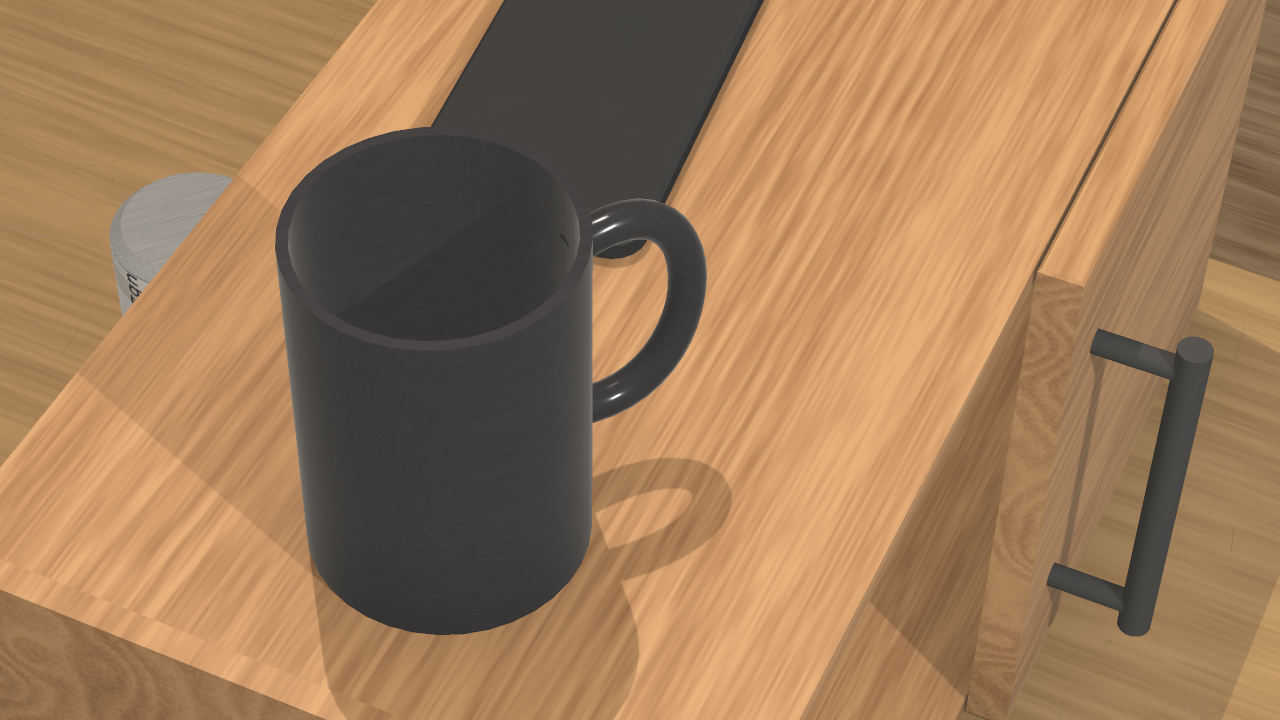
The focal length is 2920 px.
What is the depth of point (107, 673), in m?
0.747
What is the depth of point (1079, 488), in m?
0.956
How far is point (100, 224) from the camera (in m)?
1.135
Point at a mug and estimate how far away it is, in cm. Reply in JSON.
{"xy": [467, 425], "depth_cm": 67.7}
